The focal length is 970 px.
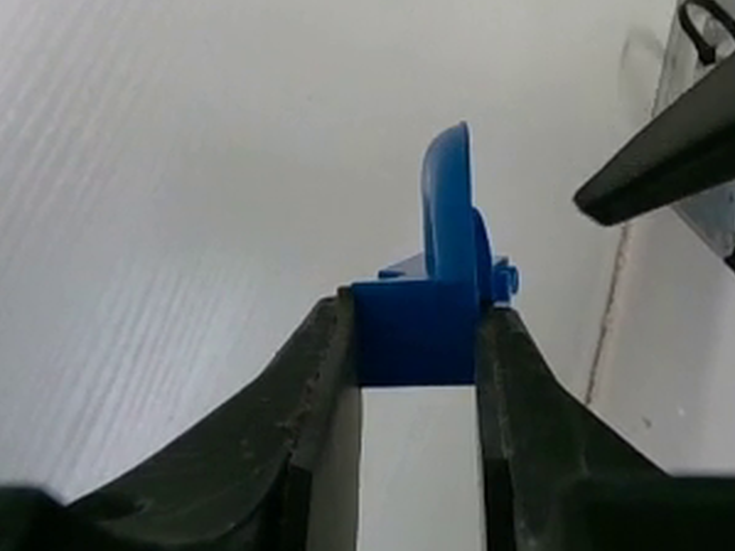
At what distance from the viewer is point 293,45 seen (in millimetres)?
370

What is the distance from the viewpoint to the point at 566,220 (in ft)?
1.54

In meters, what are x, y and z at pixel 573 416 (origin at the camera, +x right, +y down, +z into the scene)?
(0.021, 0.014, 0.097)

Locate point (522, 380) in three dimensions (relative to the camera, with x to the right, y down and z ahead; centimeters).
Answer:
(1.7, 1.2, 10.7)

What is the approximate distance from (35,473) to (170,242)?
82 mm

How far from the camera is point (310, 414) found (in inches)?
3.97

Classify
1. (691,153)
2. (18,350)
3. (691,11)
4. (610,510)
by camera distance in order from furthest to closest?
(691,11)
(18,350)
(691,153)
(610,510)

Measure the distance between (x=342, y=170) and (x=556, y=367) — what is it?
148mm

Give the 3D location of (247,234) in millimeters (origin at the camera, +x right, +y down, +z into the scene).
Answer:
(-42, -15, 346)

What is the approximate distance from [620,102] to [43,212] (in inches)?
12.90

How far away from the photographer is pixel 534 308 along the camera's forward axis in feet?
1.46

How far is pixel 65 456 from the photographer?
0.970 feet

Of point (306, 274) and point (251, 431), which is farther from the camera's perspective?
point (306, 274)

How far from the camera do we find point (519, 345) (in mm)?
122

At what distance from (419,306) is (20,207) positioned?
0.19m

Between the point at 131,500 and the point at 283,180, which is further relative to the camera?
the point at 283,180

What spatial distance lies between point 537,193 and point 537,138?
27 millimetres

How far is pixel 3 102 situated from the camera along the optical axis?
0.969 feet

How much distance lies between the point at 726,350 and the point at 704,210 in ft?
0.27

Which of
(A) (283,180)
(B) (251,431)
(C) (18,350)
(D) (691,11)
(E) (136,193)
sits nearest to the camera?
(B) (251,431)

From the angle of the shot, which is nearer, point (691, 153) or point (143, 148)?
point (691, 153)

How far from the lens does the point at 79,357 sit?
0.30m

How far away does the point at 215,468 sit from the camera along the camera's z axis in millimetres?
87
